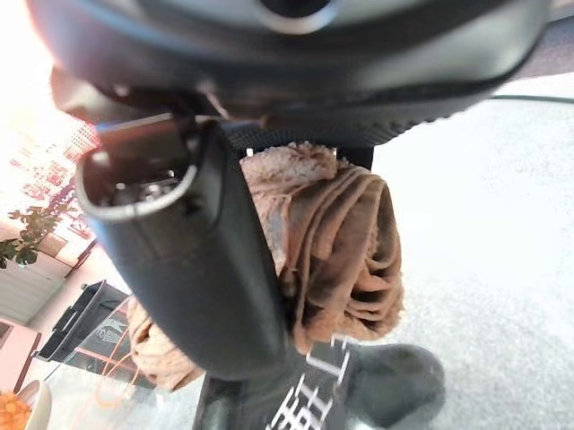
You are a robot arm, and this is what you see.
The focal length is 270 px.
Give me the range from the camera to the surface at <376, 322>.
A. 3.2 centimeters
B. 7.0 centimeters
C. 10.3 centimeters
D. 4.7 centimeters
C
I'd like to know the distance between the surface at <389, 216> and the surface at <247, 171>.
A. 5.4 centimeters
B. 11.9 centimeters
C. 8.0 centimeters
A
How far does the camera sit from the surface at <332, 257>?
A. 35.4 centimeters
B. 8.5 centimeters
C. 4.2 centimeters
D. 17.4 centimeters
B
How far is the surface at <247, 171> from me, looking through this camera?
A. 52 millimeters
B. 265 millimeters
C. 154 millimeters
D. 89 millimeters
D
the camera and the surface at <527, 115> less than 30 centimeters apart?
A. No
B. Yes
A
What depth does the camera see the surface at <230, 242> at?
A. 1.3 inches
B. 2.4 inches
B
